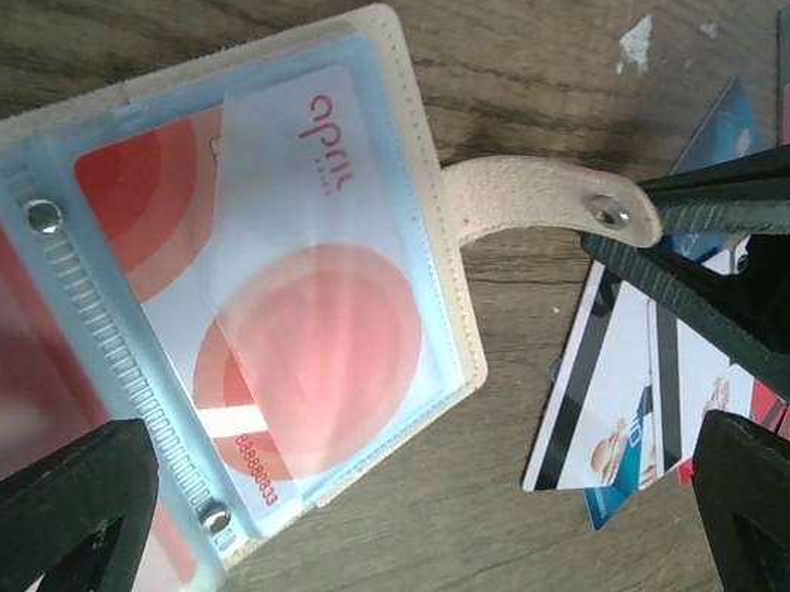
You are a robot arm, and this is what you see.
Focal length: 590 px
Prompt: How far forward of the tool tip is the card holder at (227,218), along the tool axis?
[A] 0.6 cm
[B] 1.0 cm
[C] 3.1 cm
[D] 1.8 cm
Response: C

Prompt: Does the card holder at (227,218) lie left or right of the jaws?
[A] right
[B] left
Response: B

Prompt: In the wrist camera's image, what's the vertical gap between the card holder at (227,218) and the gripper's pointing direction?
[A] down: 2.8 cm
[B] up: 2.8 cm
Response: B

